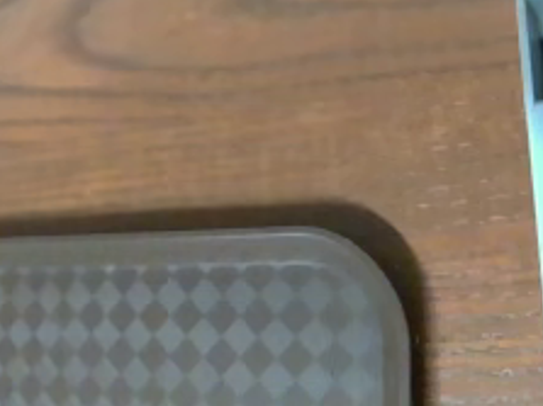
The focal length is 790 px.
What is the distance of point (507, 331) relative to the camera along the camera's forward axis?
294 mm

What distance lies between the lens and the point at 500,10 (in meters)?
0.311

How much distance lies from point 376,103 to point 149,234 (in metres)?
0.121

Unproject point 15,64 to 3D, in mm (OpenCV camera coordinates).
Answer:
(-136, -74, 429)

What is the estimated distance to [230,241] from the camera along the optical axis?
34.9cm

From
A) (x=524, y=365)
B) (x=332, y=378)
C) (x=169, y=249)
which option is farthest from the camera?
(x=169, y=249)

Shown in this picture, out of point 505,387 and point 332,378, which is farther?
point 332,378

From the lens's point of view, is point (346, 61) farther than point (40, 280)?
No

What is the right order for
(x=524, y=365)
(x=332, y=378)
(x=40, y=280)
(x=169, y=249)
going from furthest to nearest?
(x=40, y=280) > (x=169, y=249) > (x=332, y=378) > (x=524, y=365)

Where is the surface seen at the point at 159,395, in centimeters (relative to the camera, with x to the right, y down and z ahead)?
(-4.9, 8.6, 35.7)

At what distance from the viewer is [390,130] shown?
326mm

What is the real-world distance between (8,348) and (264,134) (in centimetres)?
17.1

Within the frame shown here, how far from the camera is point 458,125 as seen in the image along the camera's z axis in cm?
31.3

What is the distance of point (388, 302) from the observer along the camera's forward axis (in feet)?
1.020

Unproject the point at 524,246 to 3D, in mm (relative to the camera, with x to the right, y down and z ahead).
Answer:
(96, 17, 295)

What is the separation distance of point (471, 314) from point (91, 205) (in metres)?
0.193

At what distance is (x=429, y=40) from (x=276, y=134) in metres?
0.078

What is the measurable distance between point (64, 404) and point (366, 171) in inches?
7.20

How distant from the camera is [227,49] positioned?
1.210 ft

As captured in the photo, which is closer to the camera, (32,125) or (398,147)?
(398,147)

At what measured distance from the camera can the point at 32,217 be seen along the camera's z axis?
0.409m

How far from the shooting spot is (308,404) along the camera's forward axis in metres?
0.324

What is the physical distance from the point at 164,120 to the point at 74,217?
68mm
